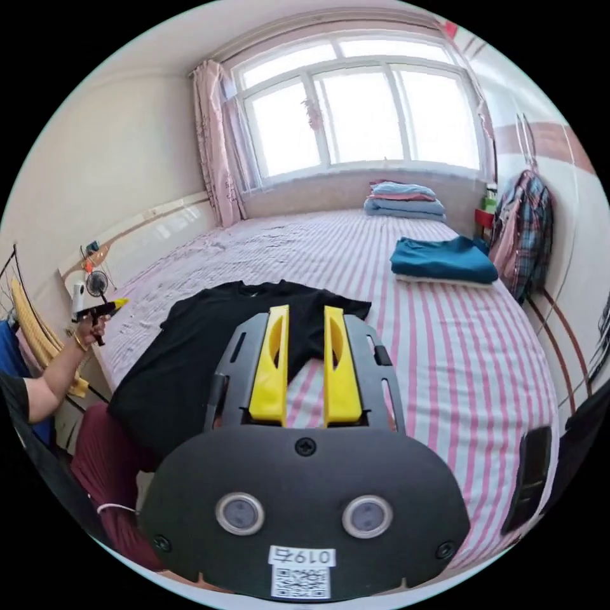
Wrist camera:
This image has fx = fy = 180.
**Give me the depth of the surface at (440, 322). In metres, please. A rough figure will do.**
Estimated at 0.40 m.

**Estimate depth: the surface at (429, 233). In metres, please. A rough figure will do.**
It's 0.91 m away.

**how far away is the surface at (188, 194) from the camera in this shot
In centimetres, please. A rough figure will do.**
I'd say 189 cm.

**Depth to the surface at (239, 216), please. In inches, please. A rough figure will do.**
Roughly 94 in from the viewpoint.

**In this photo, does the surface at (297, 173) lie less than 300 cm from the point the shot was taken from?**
Yes

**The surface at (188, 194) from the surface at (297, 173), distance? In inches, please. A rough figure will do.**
Around 62 in, point to point.

